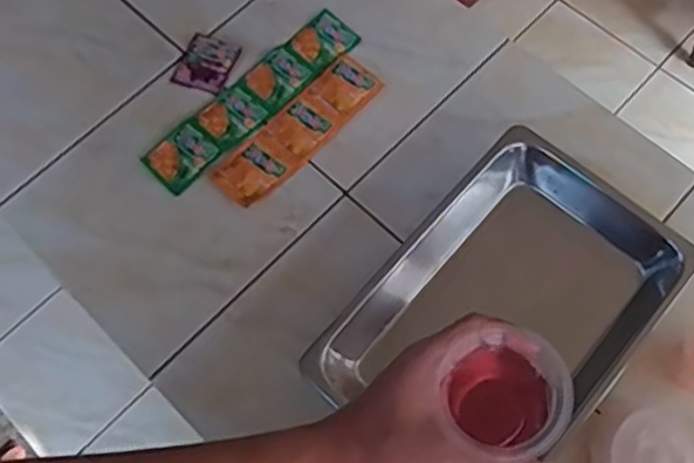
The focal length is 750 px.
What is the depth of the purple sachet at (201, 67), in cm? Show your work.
Edges: (217, 37), (194, 88)
True span ≈ 7.1 cm
Span in the image = √((217 - 194)² + (88 - 37)²) = 56 px
Distance from the camera = focal length · true span / span in the image = 750 · 7.1 / 56 = 95.1 cm
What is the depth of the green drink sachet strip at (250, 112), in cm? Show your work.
Edges: (156, 177), (343, 22)
True span ≈ 30.0 cm
Span in the image = √((343 - 156)² + (177 - 22)²) = 243 px
Distance from the camera = focal length · true span / span in the image = 750 · 30.0 / 243 = 92.6 cm
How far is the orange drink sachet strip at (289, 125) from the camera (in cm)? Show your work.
Edges: (226, 195), (369, 70)
True span ≈ 23.0 cm
Span in the image = √((369 - 226)² + (195 - 70)²) = 190 px
Distance from the camera = focal length · true span / span in the image = 750 · 23.0 / 190 = 90.8 cm
